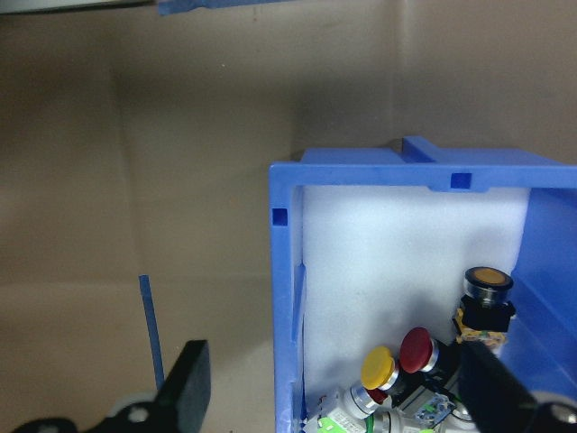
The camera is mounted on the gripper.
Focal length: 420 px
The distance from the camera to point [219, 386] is 0.43 m.
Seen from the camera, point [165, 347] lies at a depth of 0.42 m.
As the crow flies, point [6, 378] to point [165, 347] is 0.19 m.
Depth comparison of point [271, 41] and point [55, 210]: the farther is point [55, 210].
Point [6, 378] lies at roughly 0.45 m from the camera.
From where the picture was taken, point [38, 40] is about 0.35 m away.
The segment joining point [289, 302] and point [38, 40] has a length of 0.31 m.
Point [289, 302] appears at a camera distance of 0.25 m.
